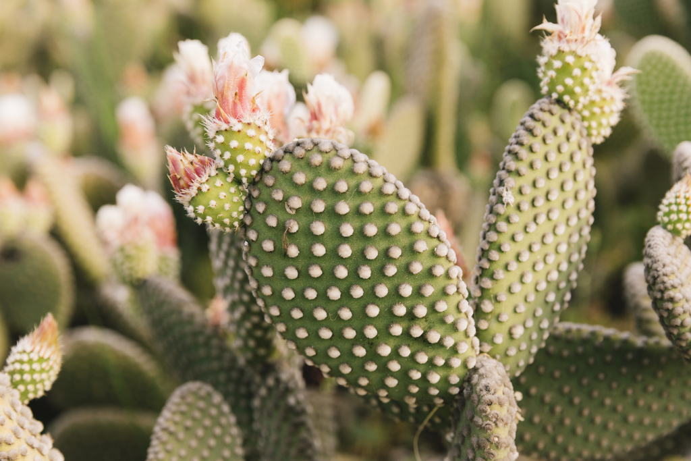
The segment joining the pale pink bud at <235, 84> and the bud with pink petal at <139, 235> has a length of one hundred forty-eight millimetres.
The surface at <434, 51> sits five hundred fifty-two millimetres from the camera.
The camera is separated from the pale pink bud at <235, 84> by two hundred sixty-nine millimetres.
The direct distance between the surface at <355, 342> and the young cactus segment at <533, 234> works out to eighty-two millimetres.
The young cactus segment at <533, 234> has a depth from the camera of two hundred ninety-seven millimetres.
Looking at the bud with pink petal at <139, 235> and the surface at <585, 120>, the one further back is the bud with pink petal at <139, 235>.
